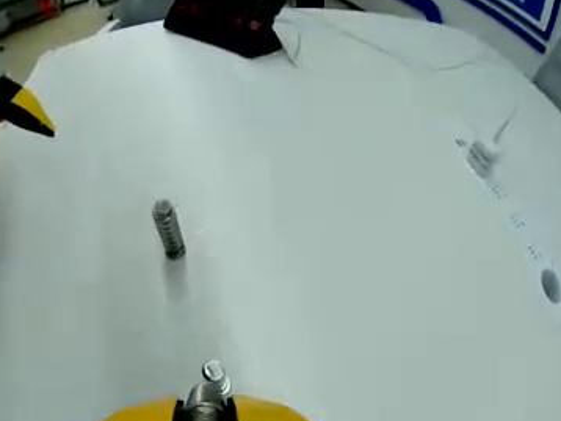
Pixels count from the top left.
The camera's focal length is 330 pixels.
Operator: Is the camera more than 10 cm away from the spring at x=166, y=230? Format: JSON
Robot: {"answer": true}
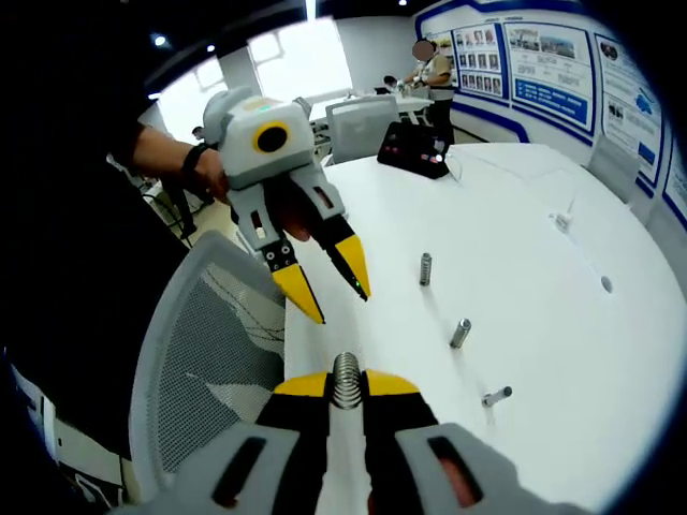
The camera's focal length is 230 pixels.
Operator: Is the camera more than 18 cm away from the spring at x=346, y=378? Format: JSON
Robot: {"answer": false}
